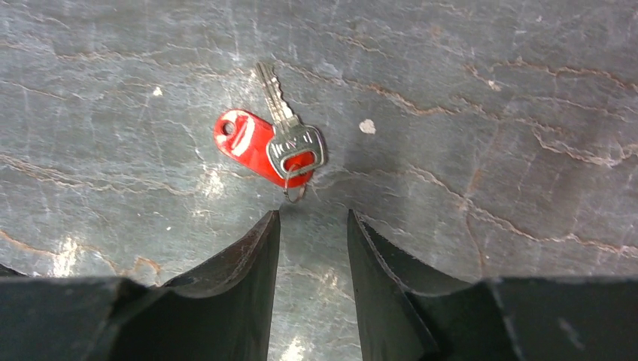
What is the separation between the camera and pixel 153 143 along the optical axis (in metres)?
0.155

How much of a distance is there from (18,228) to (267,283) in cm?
15.6

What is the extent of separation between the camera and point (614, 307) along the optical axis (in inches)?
1.27

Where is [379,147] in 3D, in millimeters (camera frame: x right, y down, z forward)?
(28, -15, 146)

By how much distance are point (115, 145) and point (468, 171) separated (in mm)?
167

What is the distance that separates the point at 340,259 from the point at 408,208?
4.0 centimetres

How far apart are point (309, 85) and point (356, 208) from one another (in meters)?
0.060

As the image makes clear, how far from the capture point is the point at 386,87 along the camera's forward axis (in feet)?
0.461

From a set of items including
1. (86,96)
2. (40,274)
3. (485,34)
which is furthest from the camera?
(40,274)

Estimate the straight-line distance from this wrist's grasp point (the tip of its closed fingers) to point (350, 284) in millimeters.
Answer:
40

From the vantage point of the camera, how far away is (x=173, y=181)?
0.158m

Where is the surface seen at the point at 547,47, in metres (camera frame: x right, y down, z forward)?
(0.094, -0.055, 0.132)

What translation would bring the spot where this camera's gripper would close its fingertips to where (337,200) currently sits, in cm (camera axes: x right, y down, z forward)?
(1.1, -0.9, 0.3)

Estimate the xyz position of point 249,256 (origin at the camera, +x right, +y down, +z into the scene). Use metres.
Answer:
(-0.020, 0.022, 0.094)

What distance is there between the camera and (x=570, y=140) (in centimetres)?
13.8

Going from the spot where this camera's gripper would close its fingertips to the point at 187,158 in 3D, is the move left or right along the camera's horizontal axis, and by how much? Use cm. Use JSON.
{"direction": "left", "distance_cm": 6.0}

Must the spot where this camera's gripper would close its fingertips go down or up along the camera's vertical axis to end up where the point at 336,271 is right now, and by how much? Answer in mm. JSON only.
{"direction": "down", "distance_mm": 27}

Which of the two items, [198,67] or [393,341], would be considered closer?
[393,341]

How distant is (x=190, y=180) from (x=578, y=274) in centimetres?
18.8

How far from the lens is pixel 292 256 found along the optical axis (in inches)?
6.29

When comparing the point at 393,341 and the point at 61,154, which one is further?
the point at 61,154

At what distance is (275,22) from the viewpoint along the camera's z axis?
0.139 metres

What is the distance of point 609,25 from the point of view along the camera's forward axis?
12.8 cm

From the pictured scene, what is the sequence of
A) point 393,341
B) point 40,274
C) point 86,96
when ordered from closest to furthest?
point 393,341 → point 86,96 → point 40,274

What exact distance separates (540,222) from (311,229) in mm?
104

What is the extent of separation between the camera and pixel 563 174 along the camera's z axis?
5.53 inches
